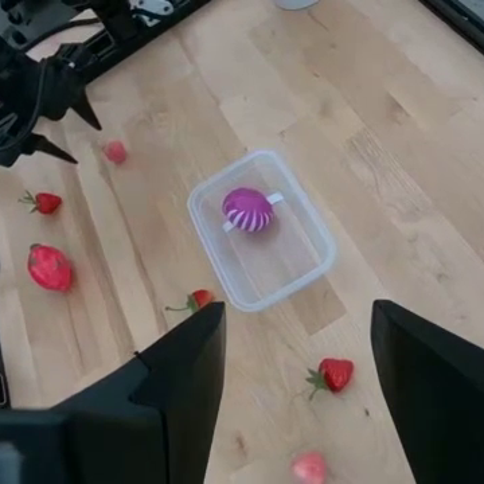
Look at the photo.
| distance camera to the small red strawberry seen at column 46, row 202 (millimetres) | 629 |
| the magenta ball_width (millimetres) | 55 |
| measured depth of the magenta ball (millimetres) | 485 |
